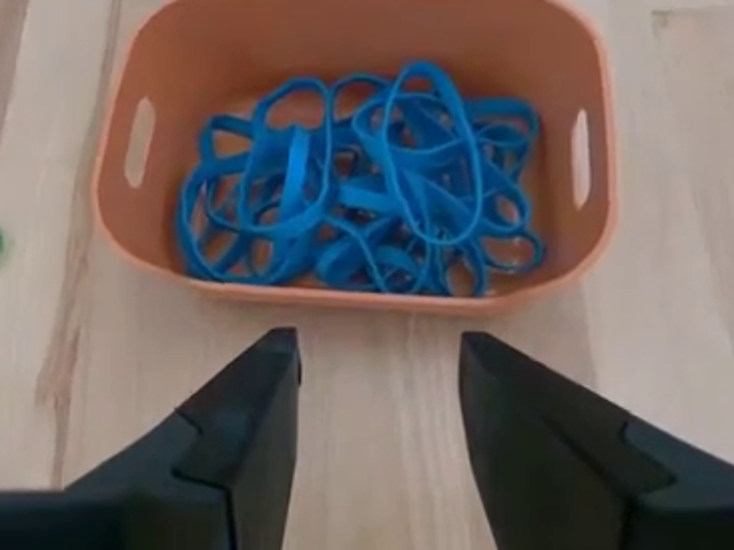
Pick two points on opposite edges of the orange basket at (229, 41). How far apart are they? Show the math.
Real span: about 15.5 cm
Edges: (101, 144), (613, 155)
Span in the image = sqrt((613 - 101)^2 + (155 - 144)^2) = 512 px
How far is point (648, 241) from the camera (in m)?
0.238
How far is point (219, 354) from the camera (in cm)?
23.8
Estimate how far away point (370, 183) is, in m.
0.221
